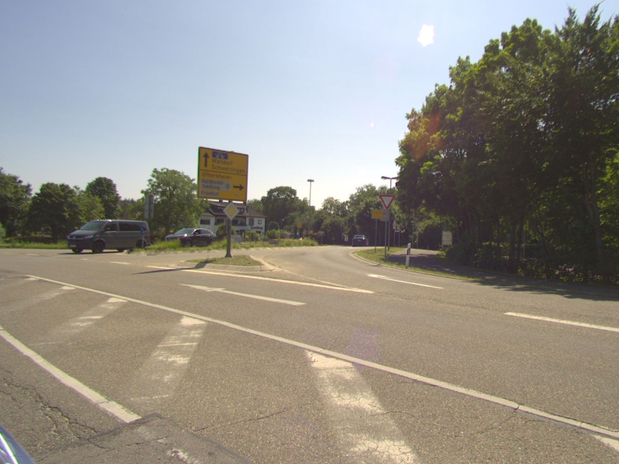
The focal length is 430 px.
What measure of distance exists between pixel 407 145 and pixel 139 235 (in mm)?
18595

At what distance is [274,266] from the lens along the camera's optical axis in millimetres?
15464

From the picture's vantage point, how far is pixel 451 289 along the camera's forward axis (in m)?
10.1

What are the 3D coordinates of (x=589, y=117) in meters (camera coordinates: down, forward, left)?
(-4.19, 15.32, -10.52)

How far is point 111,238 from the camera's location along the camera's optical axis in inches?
1044

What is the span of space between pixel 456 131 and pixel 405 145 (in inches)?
273

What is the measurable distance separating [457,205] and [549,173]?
1222 centimetres

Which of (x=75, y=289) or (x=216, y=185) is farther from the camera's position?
(x=216, y=185)

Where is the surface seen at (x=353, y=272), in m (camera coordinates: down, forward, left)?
(1.31, 14.14, -1.49)

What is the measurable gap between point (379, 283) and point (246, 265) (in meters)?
5.29

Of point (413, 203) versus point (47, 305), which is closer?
point (47, 305)

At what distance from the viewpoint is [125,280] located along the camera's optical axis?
12.7 metres

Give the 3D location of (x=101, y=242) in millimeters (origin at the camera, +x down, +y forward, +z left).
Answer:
(599, 25988, 11994)

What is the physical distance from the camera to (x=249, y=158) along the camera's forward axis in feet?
61.7

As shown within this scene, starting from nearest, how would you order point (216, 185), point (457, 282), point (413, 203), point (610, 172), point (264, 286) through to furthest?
point (264, 286)
point (457, 282)
point (216, 185)
point (610, 172)
point (413, 203)

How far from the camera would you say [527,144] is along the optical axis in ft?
53.6

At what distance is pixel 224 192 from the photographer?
713 inches

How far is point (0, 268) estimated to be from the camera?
55.7ft

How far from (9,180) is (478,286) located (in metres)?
78.0

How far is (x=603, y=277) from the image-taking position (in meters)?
18.1

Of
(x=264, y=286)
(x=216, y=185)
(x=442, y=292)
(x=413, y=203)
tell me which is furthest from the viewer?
(x=413, y=203)

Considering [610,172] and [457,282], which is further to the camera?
[610,172]

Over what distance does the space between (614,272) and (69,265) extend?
70.4 feet
